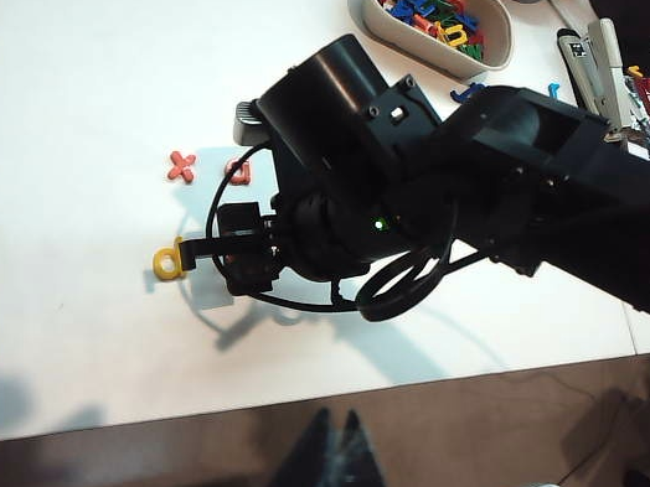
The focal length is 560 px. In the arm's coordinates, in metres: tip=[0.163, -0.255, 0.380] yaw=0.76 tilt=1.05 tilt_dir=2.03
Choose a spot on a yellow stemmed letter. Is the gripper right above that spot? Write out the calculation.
Yellow stemmed letter: pixel (169, 262)
Spot straight below the gripper: (86, 481)
Error right in the image ≈ -0.003 m
Error up in the image ≈ 0.148 m
Image right, in the arm's axes = (cos(yaw), sin(yaw)) = (cos(0.76), sin(0.76)) = (0.725, 0.689)
Image up, in the arm's axes = (-sin(yaw), cos(yaw)) = (-0.689, 0.725)
Move = error right × image right + error up × image up = -0.003 × (0.725, 0.689) + 0.148 × (-0.689, 0.725) = (-0.104, 0.105) m
Goal = tip + move = (0.163, -0.255) + (-0.104, 0.105) = (0.059, -0.150) m
Length of the move = √((-0.104)² + 0.105²) = 0.148 m
Lined up (within 0.02 m)? 0.148 ≥ 0.02, so no
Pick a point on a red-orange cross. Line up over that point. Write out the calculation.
Red-orange cross: pixel (181, 164)
Spot straight below the gripper: (86, 481)
Error right in the image ≈ -0.010 m, after correcting for the viewing angle (in raw pixels, the point is right of the landing spot)
Error up in the image ≈ 0.230 m
Image right, in the arm's axes = (cos(yaw), sin(yaw)) = (cos(0.76), sin(0.76)) = (0.725, 0.689)
Image up, in the arm's axes = (-sin(yaw), cos(yaw)) = (-0.689, 0.725)
Move = error right × image right + error up × image up = -0.010 × (0.725, 0.689) + 0.230 × (-0.689, 0.725) = (-0.166, 0.160) m
Goal = tip + move = (0.163, -0.255) + (-0.166, 0.160) = (-0.003, -0.095) m
Length of the move = √((-0.166)² + 0.160²) = 0.231 m
Lined up before the move (within 0.02 m)? 0.231 ≥ 0.02, so no
